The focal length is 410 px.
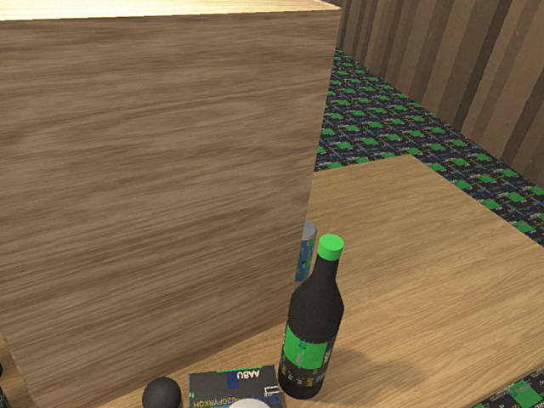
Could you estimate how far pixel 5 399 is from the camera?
0.557 meters

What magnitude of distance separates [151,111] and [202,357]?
452mm

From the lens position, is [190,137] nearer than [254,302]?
Yes

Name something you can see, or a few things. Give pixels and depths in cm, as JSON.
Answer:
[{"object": "bottle", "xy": [312, 325], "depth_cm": 54.5}, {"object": "ball", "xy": [161, 393], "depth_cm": 58.5}]

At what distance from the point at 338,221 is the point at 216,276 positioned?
514 millimetres

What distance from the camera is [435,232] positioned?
104.0 centimetres

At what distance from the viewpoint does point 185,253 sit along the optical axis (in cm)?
53.7

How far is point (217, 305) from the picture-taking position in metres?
0.634

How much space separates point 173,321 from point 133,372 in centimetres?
10.4

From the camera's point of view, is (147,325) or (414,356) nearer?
(147,325)

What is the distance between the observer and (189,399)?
1.847 feet

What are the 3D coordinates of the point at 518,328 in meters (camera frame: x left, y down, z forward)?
(-0.486, 0.246, 0.812)

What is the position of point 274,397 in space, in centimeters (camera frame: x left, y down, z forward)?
(-0.3, 27.2, 57.7)

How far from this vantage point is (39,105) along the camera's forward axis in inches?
13.75

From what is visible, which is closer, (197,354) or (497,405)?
(197,354)

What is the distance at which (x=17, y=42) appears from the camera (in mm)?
317

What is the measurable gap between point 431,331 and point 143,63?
69.8 cm

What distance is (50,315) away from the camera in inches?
18.76
